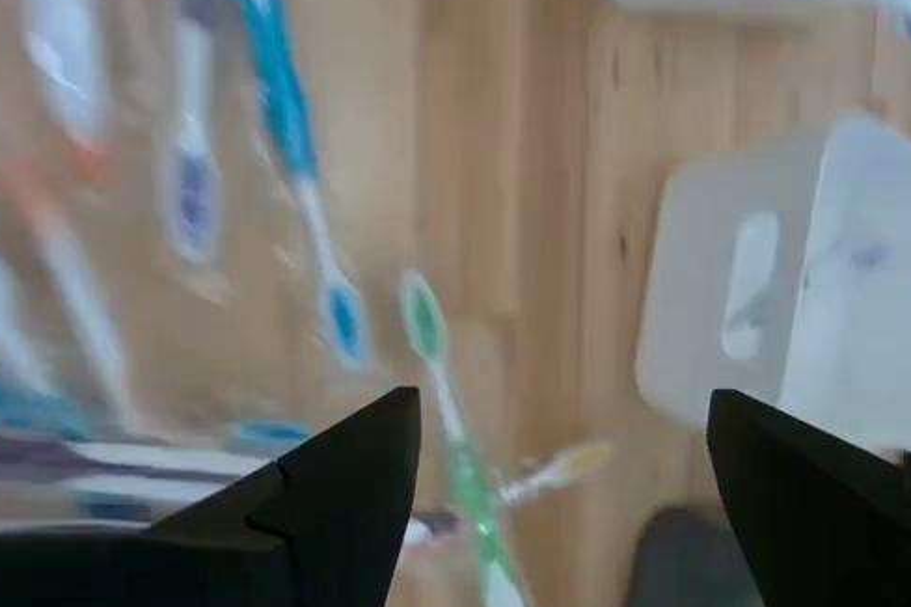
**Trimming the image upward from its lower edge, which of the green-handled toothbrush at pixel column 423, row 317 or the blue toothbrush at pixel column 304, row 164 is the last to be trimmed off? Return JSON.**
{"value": "the blue toothbrush"}

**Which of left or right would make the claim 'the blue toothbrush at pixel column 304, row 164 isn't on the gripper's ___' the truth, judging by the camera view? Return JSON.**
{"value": "right"}

